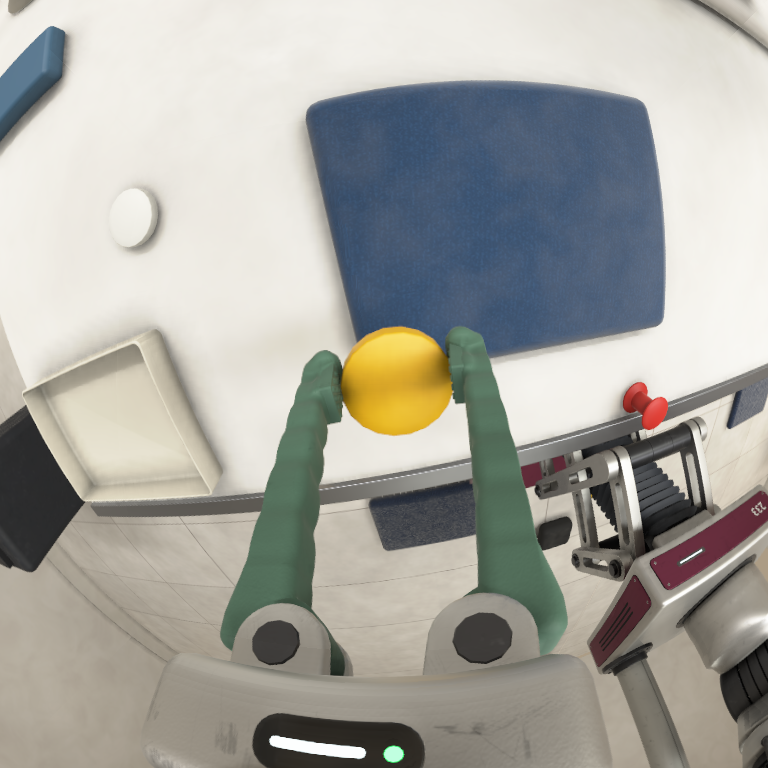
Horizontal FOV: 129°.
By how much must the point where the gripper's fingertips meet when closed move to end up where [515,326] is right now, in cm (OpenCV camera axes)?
(10.4, -3.7, 9.2)

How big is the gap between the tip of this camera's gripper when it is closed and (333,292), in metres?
0.132

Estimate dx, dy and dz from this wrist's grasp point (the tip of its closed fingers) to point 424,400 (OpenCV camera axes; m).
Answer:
(0.014, 0.019, -0.008)

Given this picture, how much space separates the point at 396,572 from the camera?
1606 mm

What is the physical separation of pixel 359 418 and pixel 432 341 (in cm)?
5.2

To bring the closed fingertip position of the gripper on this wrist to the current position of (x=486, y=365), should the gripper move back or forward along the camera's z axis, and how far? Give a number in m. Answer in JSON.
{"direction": "back", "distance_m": 0.042}

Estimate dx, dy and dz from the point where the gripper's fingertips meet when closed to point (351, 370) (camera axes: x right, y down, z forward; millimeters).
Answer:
(-20, 5, -15)

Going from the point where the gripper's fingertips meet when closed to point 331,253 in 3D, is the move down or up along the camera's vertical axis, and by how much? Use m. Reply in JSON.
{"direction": "up", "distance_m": 0.096}

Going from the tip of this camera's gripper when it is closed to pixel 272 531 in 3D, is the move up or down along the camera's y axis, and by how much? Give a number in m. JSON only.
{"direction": "down", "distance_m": 0.046}

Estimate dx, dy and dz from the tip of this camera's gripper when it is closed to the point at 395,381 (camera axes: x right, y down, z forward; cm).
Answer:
(0.0, 1.0, -1.4)

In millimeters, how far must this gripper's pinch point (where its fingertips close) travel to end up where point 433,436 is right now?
186

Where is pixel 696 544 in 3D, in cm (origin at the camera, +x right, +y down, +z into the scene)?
(39.3, 20.2, 26.5)

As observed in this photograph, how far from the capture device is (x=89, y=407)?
12.31 inches

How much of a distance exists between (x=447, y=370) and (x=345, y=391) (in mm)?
50

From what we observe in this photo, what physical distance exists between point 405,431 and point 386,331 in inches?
2.07

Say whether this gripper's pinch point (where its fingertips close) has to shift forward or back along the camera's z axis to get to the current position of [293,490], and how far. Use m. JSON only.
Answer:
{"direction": "back", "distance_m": 0.086}

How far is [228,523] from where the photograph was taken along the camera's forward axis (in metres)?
1.430

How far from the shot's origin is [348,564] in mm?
1564

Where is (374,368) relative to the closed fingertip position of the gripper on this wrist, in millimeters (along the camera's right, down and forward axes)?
(-10, 4, -17)

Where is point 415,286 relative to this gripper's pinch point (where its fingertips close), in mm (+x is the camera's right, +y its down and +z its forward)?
(19, -63, 77)
